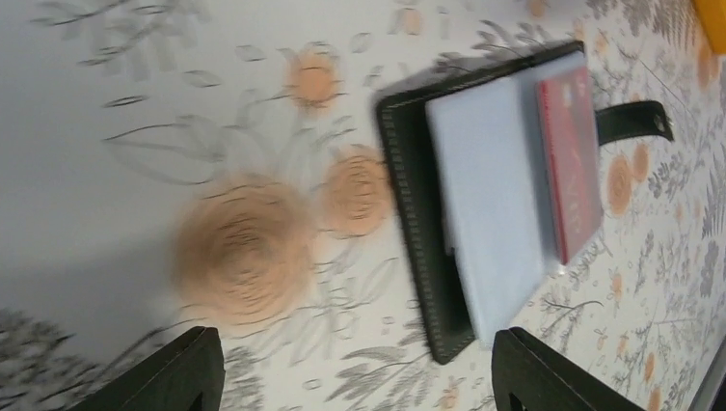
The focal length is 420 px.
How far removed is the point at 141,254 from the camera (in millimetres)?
96

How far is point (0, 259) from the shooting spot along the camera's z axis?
0.080 meters

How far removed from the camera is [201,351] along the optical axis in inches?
3.30

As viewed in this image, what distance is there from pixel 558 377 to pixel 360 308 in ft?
0.259

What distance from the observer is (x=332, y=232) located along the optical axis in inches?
5.15

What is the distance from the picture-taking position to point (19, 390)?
0.273 ft

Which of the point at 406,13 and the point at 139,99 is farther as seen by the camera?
the point at 406,13

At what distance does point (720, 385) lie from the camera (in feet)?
1.553

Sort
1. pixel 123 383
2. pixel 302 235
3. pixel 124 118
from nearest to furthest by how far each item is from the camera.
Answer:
pixel 123 383 → pixel 124 118 → pixel 302 235

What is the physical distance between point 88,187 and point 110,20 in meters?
0.037

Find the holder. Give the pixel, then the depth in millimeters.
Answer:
[412,222], 147 millimeters

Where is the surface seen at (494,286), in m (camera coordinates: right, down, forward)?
(0.051, 0.031, 0.165)

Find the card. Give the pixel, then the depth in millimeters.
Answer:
[570,160], 197 millimeters

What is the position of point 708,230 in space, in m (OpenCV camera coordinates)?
(0.349, 0.025, 0.428)

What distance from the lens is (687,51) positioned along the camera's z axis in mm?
354

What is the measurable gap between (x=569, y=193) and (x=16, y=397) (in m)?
0.207

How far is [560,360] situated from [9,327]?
10.6 cm

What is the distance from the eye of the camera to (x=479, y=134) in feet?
0.508

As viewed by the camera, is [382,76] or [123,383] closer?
[123,383]
